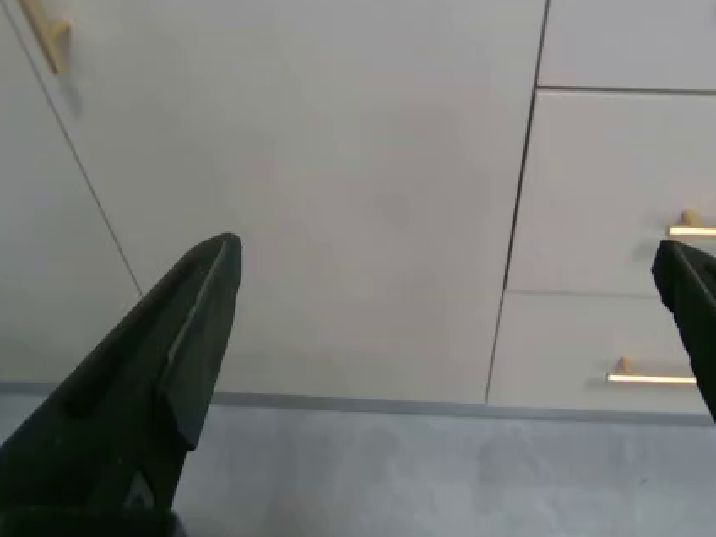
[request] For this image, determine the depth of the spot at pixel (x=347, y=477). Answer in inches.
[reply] 30.1
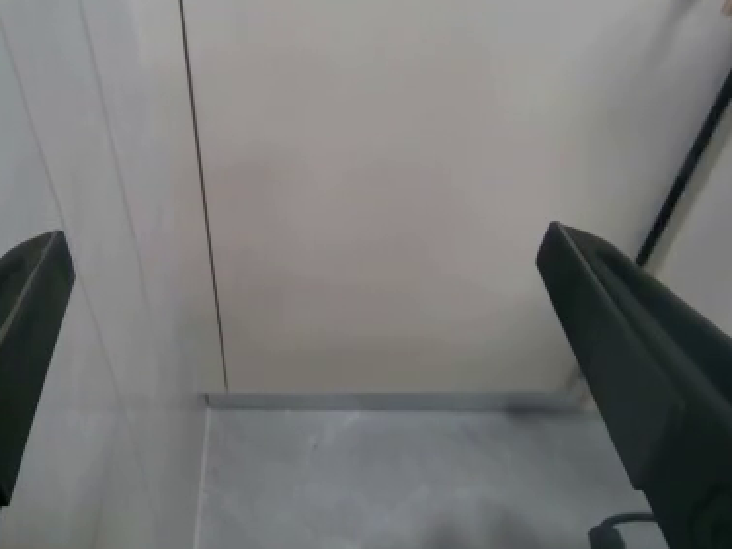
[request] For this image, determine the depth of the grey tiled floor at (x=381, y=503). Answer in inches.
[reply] 30.7
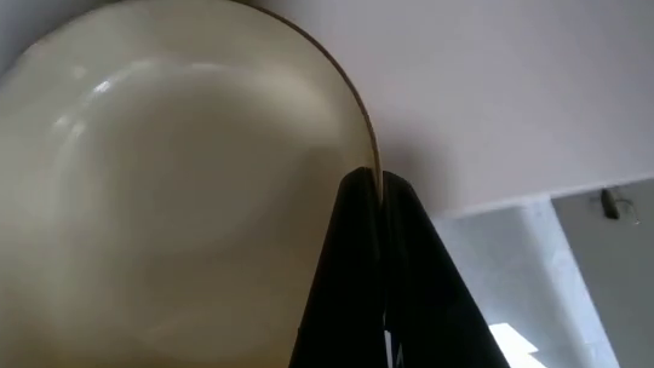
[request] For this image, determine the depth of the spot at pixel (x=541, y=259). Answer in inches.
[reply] 21.7
